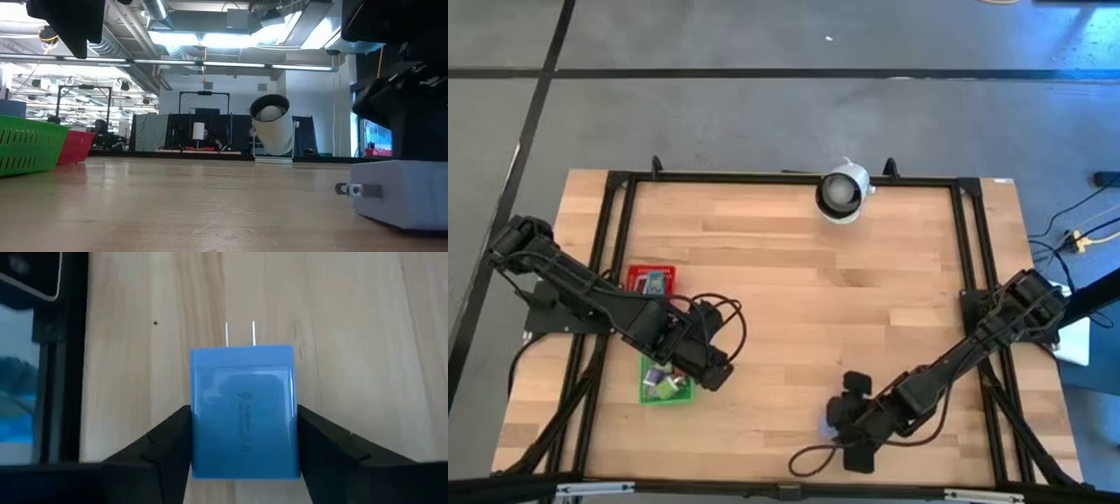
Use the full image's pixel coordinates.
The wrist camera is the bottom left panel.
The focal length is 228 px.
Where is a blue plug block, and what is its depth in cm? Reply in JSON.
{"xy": [244, 416], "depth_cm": 9.2}
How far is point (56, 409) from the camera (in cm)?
13.2
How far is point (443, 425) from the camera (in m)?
0.104
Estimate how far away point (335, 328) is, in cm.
11.8
